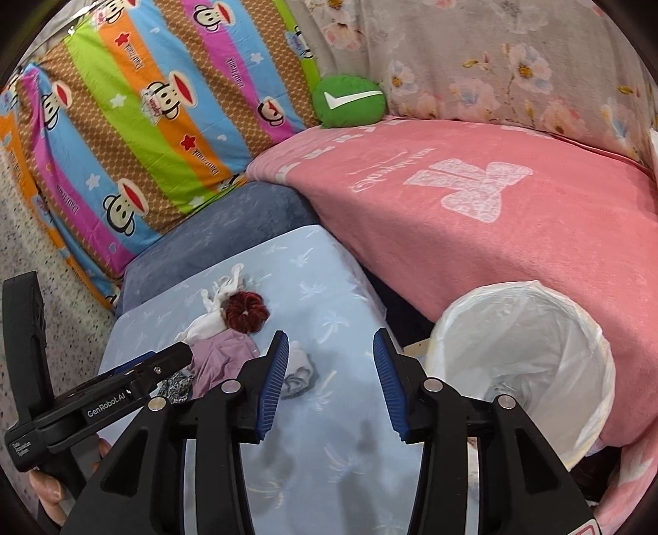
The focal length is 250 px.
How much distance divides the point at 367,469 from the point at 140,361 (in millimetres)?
216

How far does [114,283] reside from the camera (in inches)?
32.02

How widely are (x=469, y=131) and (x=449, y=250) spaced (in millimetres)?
578

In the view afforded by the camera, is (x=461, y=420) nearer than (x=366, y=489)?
Yes

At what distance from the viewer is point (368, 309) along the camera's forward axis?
34.6cm

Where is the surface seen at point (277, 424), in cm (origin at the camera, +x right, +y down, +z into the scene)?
(-6.0, 16.8, 25.1)

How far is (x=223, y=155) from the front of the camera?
0.906 meters

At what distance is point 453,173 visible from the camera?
0.460m

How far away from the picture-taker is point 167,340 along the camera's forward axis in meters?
0.412

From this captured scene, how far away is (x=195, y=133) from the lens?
0.774 m

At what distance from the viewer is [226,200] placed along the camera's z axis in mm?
955

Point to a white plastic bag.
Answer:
[531, 362]

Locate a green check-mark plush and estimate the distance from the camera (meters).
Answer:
(350, 105), 0.983 meters

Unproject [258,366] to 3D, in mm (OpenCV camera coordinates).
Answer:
(-29, 36, 95)

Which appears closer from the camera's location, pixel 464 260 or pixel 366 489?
pixel 366 489

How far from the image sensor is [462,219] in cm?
35.1

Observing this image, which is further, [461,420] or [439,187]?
[439,187]

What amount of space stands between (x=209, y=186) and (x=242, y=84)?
466mm

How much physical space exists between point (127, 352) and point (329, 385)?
1.620ft
